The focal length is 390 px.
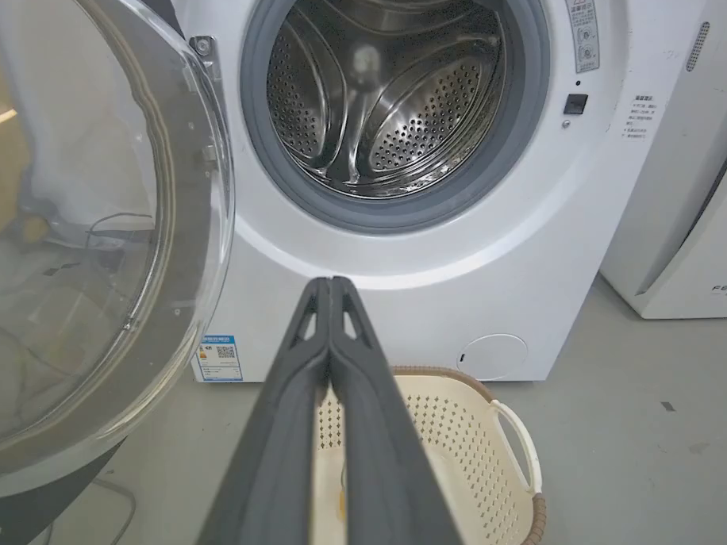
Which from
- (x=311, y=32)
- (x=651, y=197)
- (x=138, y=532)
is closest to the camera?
(x=138, y=532)

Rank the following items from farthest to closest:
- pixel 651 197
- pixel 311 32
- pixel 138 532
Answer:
pixel 651 197 → pixel 311 32 → pixel 138 532

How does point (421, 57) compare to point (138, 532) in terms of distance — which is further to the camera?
point (421, 57)

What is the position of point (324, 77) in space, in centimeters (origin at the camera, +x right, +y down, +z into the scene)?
(-7.7, -37.4, 72.6)

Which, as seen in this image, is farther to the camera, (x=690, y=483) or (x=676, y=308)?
(x=676, y=308)

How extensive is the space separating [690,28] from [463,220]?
0.984 feet

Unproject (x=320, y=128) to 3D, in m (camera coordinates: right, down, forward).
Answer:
(-0.092, -0.297, 0.784)

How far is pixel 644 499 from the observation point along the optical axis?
1.818 ft

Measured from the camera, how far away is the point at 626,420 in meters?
0.665

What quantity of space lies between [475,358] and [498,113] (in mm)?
374

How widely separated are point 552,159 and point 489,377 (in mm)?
371

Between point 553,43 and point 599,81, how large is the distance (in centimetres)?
7.0

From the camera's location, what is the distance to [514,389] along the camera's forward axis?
0.708 meters

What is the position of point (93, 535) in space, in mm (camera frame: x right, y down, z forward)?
(-355, 347, 475)

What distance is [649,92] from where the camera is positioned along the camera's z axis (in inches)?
16.47

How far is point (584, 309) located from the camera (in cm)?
89.5

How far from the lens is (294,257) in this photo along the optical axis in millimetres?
530

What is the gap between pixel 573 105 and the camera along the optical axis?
440mm

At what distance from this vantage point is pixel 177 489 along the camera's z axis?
1.738 ft

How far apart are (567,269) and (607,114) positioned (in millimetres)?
205

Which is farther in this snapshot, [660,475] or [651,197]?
[651,197]

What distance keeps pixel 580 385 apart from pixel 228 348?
624mm

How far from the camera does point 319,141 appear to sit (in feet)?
2.619
